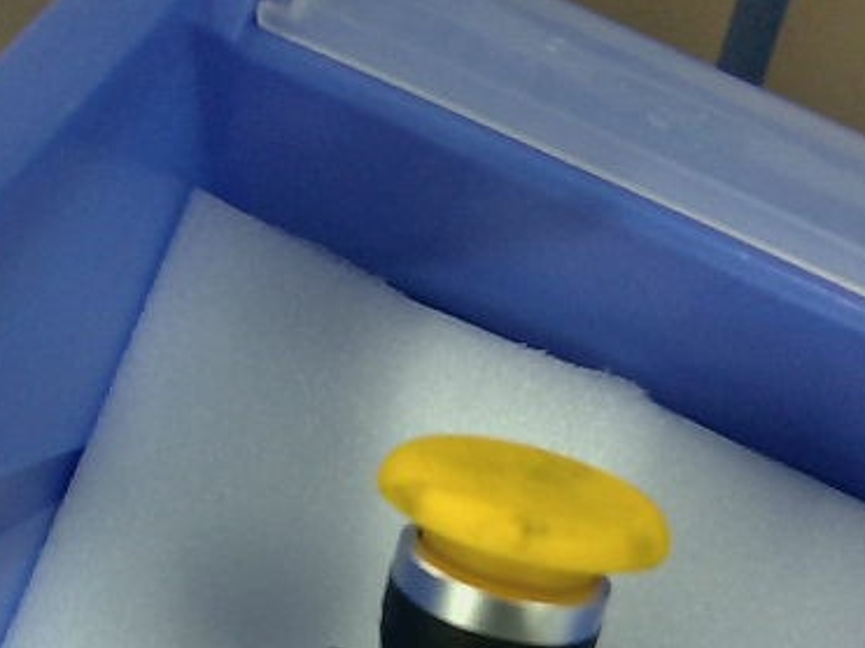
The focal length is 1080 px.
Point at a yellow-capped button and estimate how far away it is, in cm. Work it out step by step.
Pixel: (518, 520)
Edges: (379, 481), (659, 561)
Span in the image = sqrt((659 - 379)^2 + (561 - 481)^2) = 291 px
True span ≈ 4.0 cm
Depth = focal length * true span / span in the image = 1080 * 4.0 / 291 = 14.8 cm
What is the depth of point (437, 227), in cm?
18.3
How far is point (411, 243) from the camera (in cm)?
19.0
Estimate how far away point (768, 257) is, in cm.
16.2
